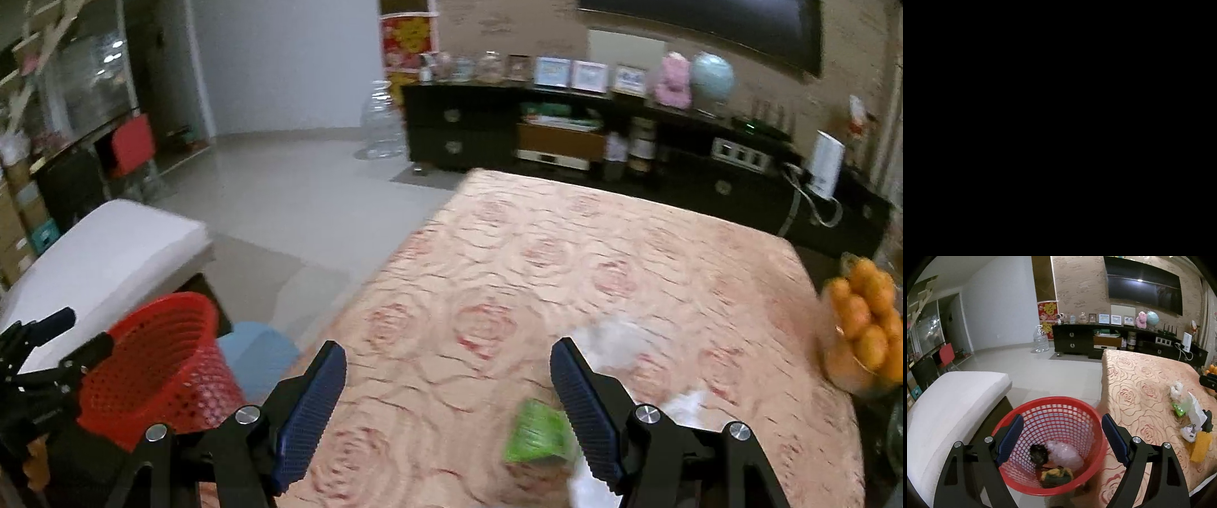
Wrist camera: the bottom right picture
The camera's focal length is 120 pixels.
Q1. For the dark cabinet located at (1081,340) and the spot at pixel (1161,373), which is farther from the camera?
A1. The dark cabinet located at (1081,340)

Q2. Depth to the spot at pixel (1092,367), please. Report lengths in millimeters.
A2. 1303 mm

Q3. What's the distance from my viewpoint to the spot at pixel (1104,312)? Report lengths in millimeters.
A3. 1423 mm

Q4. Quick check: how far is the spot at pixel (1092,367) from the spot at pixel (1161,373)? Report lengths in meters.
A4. 0.912 m

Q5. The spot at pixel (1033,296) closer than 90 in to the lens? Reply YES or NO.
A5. YES

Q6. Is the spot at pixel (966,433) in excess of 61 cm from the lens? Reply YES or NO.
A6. NO

